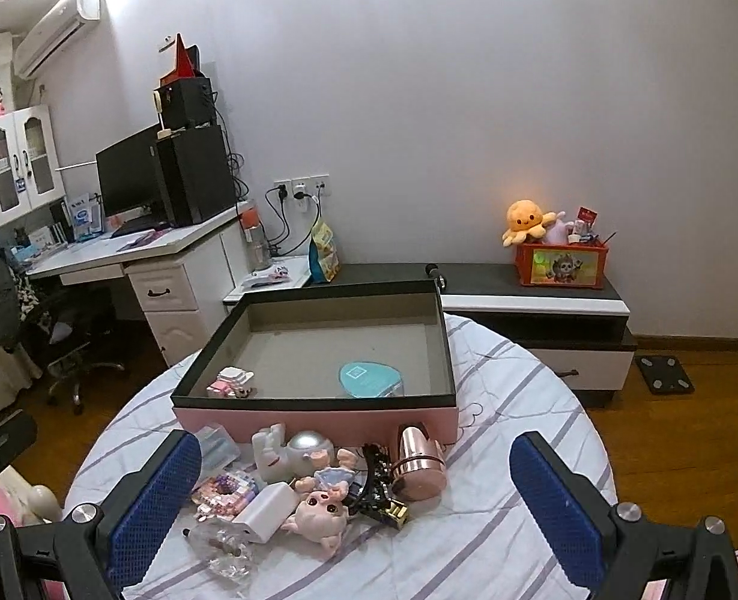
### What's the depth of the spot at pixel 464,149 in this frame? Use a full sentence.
Seen from the camera, the spot at pixel 464,149 lies at a depth of 1276 mm.

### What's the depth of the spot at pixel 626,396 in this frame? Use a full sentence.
Seen from the camera, the spot at pixel 626,396 lies at a depth of 1190 mm.

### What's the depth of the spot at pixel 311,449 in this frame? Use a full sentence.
Seen from the camera, the spot at pixel 311,449 lies at a depth of 285 mm.

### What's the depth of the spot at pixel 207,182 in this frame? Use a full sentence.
Seen from the camera, the spot at pixel 207,182 lies at a depth of 1307 mm.

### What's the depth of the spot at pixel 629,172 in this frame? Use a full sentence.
Seen from the camera, the spot at pixel 629,172 lies at a depth of 1136 mm.

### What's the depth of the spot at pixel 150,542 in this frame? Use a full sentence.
Seen from the camera, the spot at pixel 150,542 lies at a depth of 63 mm.

